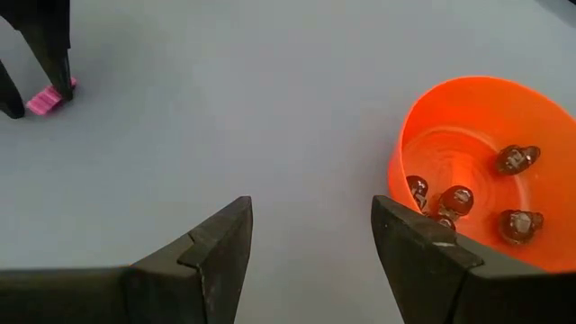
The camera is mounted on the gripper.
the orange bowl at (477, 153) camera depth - 20.6 cm.
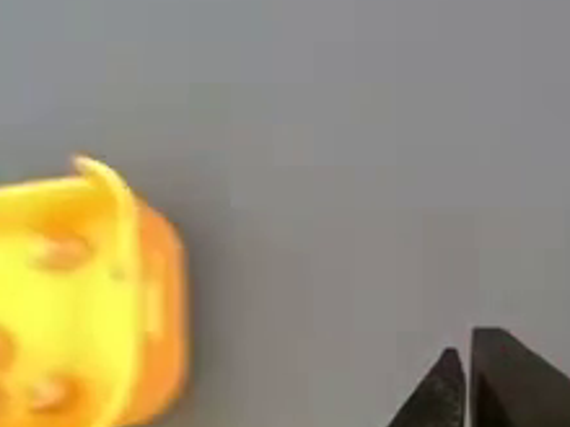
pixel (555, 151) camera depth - 31.4 cm.
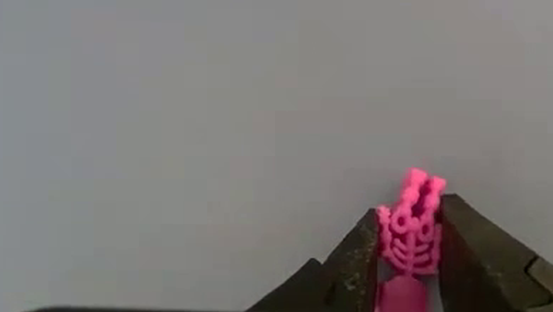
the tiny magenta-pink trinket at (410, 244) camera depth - 9.3 cm.
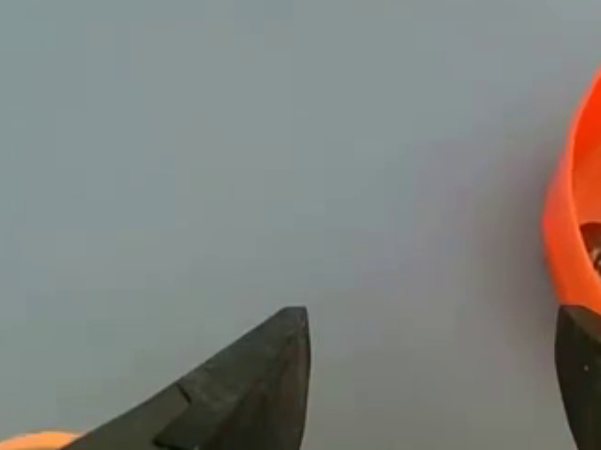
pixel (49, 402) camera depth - 18.1 cm.
